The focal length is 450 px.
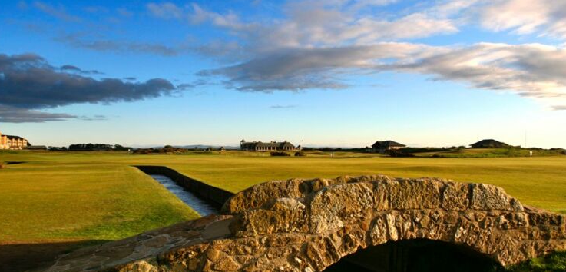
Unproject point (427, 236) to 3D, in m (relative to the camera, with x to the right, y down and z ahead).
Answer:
(3.41, 2.37, 10.54)

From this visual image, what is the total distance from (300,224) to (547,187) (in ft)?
79.4

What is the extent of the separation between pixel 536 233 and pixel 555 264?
0.86 metres

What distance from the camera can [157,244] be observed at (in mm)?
10656

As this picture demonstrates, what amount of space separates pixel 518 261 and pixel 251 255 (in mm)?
7176

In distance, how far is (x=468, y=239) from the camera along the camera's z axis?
1091 centimetres

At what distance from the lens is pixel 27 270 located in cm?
1080

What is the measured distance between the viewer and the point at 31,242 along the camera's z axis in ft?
47.7

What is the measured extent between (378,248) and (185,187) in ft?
90.9

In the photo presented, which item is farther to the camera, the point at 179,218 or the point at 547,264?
the point at 179,218

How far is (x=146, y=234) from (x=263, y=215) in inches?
161

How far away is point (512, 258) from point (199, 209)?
1857 centimetres

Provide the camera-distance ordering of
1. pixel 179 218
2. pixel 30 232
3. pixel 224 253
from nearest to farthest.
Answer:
pixel 224 253, pixel 30 232, pixel 179 218

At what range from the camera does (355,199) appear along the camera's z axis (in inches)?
396

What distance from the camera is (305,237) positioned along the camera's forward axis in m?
9.59

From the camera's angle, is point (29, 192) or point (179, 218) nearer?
point (179, 218)

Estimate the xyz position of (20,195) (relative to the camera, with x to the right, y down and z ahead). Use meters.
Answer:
(-15.75, 3.60, 27.54)

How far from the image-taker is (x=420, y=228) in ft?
34.4

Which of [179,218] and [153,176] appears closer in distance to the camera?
[179,218]

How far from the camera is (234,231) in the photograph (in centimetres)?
950

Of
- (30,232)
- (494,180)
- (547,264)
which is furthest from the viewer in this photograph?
(494,180)

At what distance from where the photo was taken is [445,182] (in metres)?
10.9

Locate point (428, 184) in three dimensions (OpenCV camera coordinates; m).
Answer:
(3.47, 1.16, 10.66)
